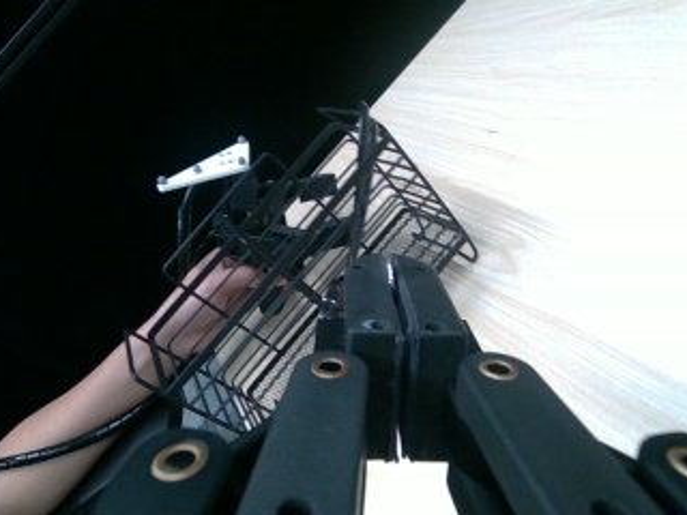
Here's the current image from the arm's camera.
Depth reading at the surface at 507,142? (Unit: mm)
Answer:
401 mm
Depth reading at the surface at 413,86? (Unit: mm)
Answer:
566 mm
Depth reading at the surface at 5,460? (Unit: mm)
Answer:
415 mm
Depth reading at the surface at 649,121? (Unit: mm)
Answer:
321 mm
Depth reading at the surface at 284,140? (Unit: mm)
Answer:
1180 mm
